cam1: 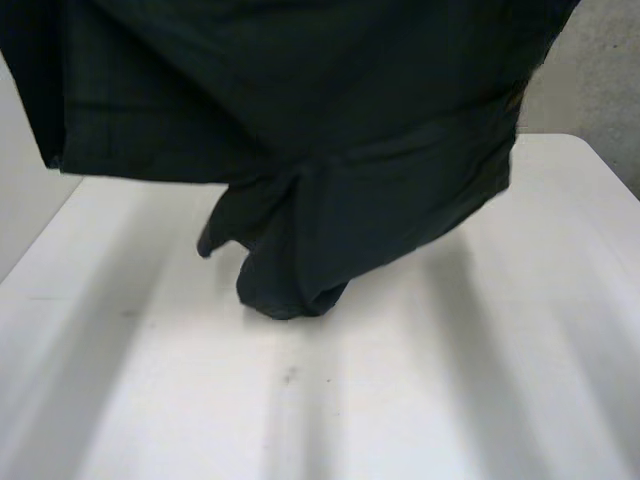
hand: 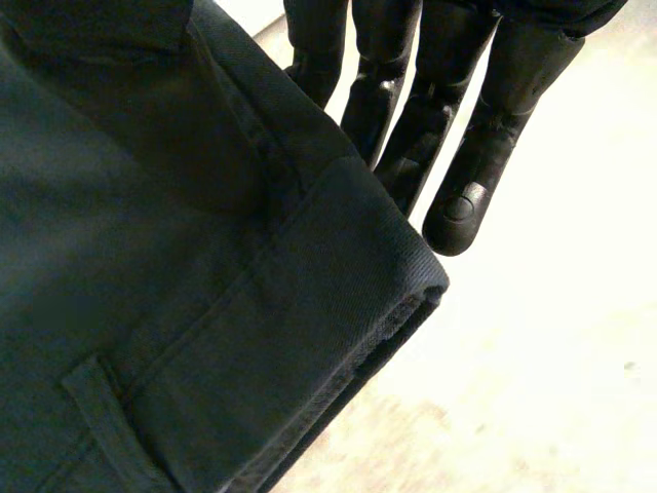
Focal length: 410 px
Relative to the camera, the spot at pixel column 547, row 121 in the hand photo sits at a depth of 828 mm.
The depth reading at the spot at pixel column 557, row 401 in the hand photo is 633 mm.
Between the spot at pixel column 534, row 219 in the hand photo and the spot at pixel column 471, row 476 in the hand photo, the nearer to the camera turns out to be the spot at pixel column 471, row 476 in the hand photo.
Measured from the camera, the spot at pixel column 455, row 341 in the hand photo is 688 mm away.
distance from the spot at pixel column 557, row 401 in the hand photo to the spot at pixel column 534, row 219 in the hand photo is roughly 318 mm
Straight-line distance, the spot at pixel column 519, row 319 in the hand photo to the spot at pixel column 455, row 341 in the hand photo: 118 mm.
